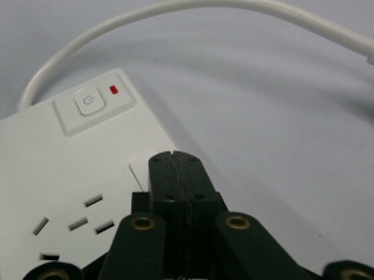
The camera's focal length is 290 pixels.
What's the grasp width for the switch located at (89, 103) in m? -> Around 0.013 meters, I'd say.
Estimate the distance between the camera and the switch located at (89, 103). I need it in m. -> That's 0.143 meters.
